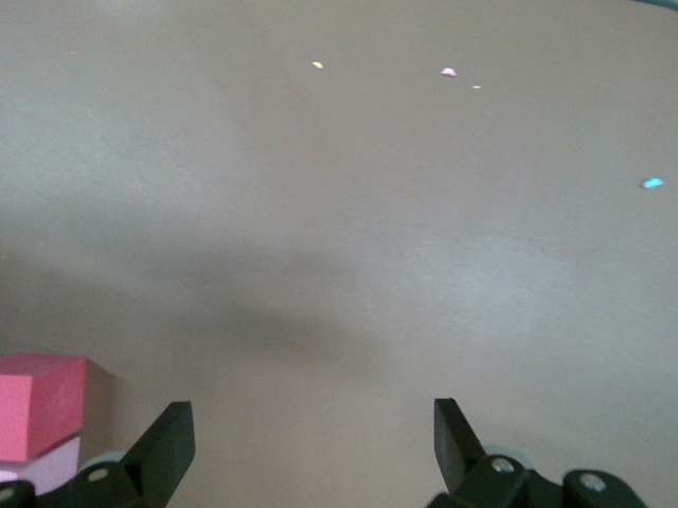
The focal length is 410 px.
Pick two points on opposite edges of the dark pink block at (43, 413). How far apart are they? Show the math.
True size ≈ 7.6 cm
Opposite edges: (43, 355), (43, 452)
Size in the image = 452 - 355 = 97 px
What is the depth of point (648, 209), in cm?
33.2
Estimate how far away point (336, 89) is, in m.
0.342
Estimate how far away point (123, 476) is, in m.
0.102
